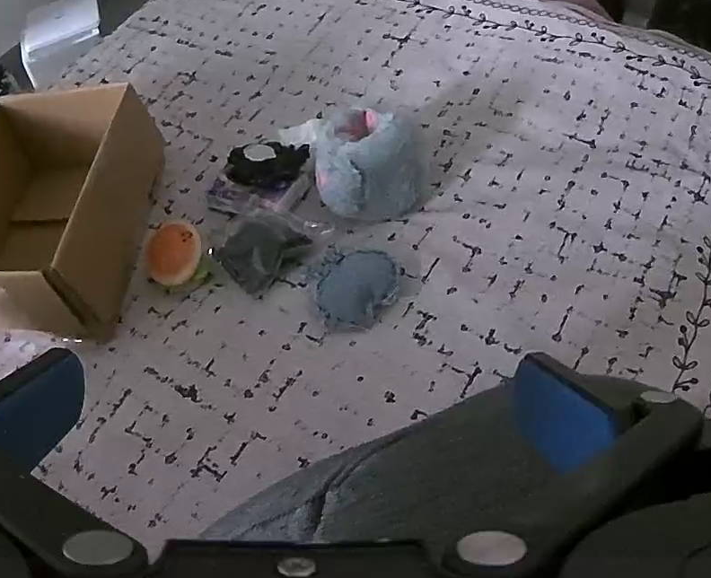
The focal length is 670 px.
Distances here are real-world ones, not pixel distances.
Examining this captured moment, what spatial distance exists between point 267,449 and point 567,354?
0.20 metres

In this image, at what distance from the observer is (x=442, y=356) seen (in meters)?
0.42

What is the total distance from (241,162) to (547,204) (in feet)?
0.78

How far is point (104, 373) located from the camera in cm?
45.4

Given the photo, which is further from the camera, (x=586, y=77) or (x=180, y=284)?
(x=586, y=77)

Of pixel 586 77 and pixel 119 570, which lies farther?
pixel 586 77

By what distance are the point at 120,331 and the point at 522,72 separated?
16.09 inches

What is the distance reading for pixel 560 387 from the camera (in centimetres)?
10.9

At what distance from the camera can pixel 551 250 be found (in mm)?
462

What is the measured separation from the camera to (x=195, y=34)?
2.236 feet

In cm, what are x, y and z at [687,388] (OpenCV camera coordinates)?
(21.1, 6.9, 38.8)

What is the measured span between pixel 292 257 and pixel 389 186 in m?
0.09

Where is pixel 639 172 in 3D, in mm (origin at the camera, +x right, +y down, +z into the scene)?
(224, -84, 488)

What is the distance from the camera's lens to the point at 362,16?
2.144 ft

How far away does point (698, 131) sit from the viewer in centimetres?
51.3

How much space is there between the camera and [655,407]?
0.291ft

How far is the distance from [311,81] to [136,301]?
0.892 feet

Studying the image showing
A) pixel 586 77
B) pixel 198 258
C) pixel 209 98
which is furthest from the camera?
pixel 209 98

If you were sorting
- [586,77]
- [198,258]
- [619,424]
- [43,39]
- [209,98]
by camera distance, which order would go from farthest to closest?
1. [43,39]
2. [209,98]
3. [586,77]
4. [198,258]
5. [619,424]

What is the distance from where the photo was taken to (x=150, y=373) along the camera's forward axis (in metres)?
0.45

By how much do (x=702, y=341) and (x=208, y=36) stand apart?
1.861ft

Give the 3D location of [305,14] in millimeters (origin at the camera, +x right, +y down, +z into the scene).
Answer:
(-50, -289, 668)
